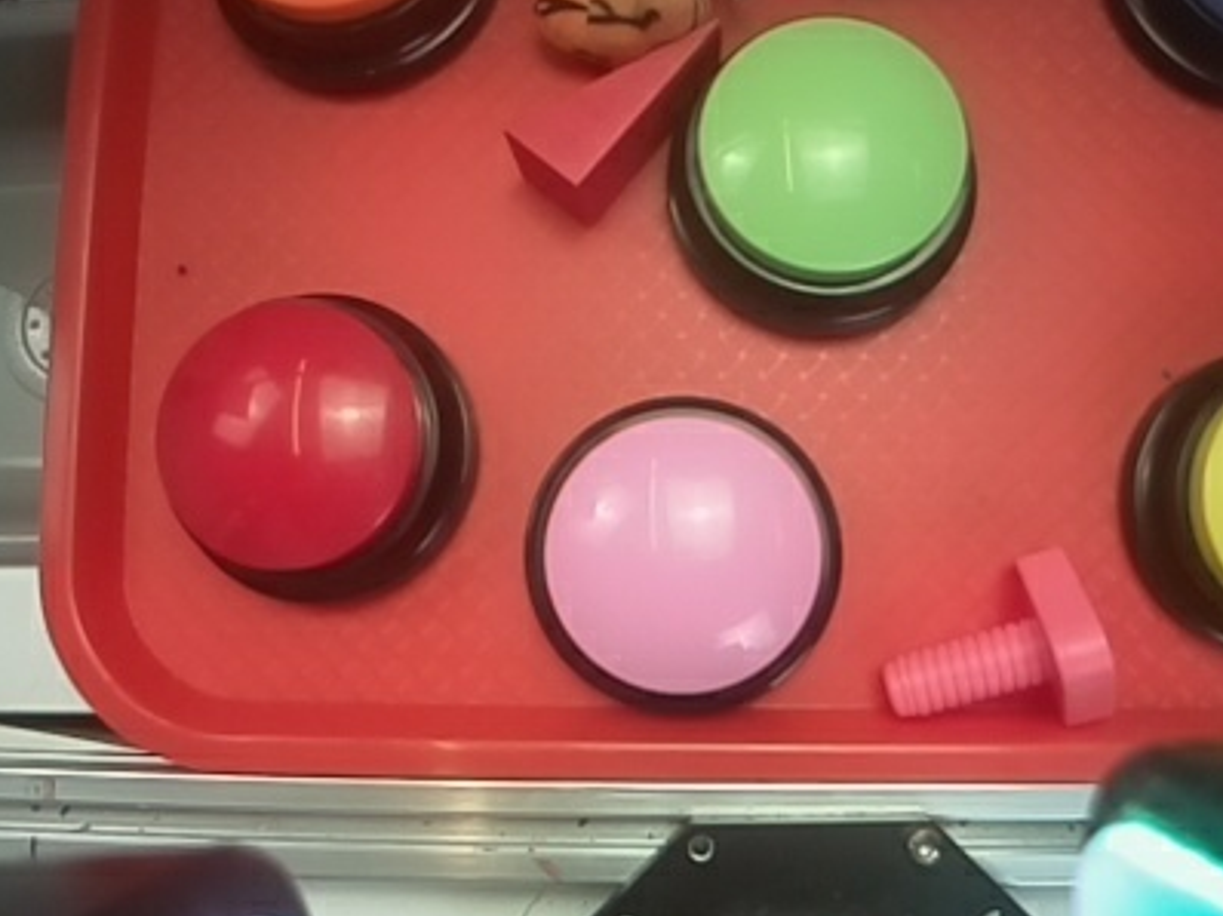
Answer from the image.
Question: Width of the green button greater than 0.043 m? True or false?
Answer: True.

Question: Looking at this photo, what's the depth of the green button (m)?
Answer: ~0.256 m.

